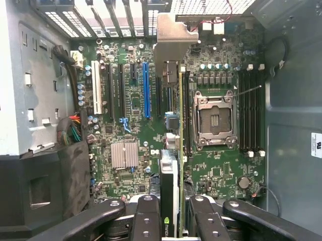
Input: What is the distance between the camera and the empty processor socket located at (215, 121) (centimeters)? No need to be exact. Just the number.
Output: 34
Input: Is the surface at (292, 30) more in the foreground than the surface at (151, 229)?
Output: nope
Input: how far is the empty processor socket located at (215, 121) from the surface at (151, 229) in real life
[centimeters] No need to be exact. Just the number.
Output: 29
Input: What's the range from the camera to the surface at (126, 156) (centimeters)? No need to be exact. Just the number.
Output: 34
